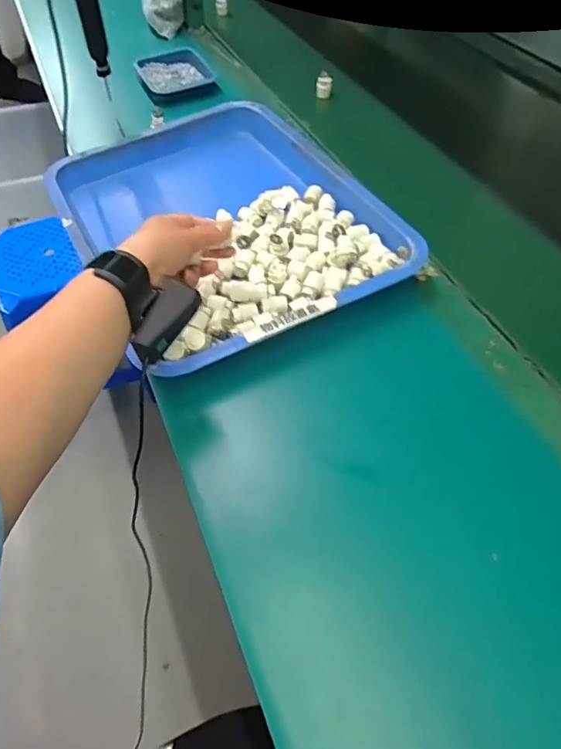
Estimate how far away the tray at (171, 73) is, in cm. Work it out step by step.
Edge pixels: (141, 85), (210, 68)
True span ≈ 12.8 cm
Apparent span = √((210 − 141)² + (85 − 68)²) = 71 px
Focal length ≈ 520 px
Depth = focal length × true span ÷ apparent span = 520 × 12.8 ÷ 71 = 93.7 cm
